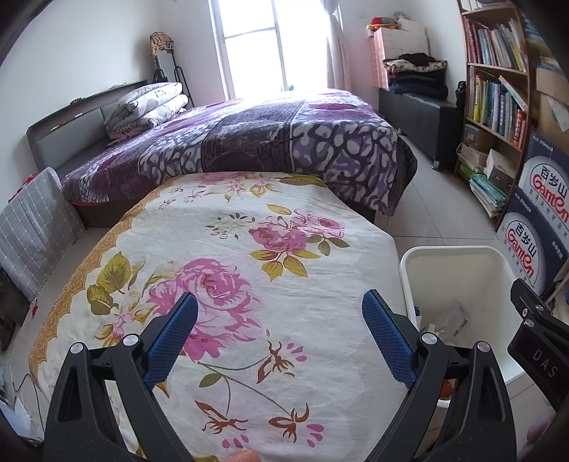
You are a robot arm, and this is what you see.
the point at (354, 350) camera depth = 19.3 centimetres.
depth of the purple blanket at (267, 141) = 53.2 centimetres.
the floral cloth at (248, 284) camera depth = 27.7 centimetres.
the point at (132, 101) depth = 115.6 centimetres.
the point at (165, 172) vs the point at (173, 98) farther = The point at (173, 98).
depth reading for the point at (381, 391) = 15.4 centimetres.
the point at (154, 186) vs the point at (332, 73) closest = The point at (154, 186).
